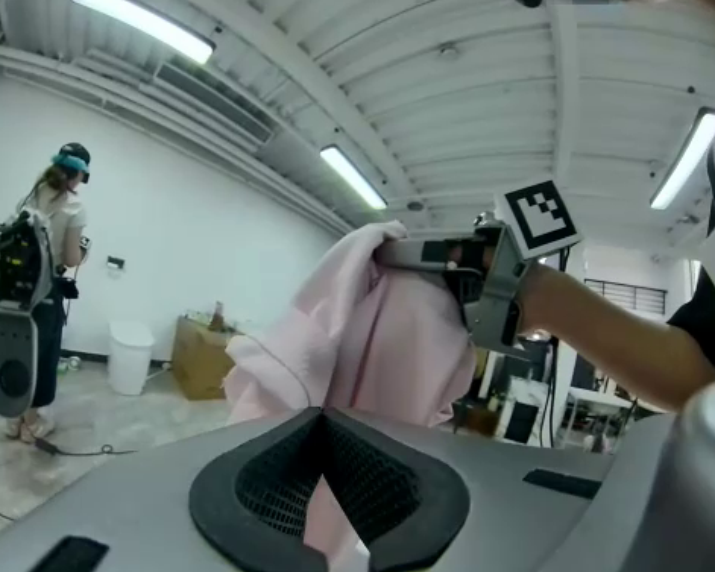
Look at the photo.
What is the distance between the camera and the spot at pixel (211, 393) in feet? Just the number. 5.7
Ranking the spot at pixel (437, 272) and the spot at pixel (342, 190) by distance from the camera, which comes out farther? spot at pixel (342, 190)
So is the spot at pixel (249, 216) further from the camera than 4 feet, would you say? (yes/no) yes
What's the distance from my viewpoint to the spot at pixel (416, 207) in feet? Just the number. 9.1
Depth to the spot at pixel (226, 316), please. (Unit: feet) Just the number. 8.6
